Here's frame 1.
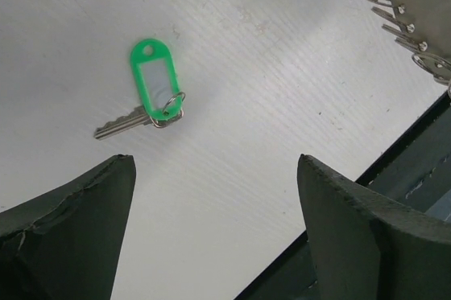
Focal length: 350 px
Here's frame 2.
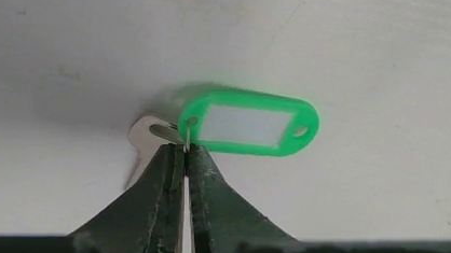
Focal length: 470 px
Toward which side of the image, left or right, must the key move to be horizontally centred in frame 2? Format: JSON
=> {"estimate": "right"}
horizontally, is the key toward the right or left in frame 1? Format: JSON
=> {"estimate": "left"}
